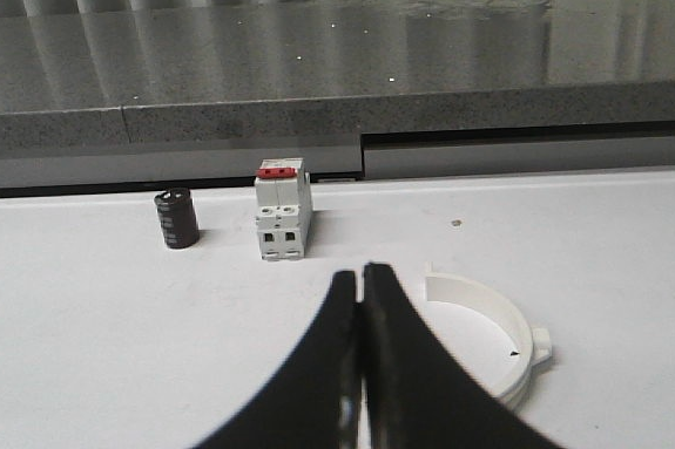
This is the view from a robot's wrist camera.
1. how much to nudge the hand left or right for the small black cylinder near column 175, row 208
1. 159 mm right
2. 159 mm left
2
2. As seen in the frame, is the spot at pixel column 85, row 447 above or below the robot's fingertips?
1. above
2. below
2
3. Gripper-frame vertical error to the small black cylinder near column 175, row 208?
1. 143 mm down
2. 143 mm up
1
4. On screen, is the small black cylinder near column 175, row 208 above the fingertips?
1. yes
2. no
1
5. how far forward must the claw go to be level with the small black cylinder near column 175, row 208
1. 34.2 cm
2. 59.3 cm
1
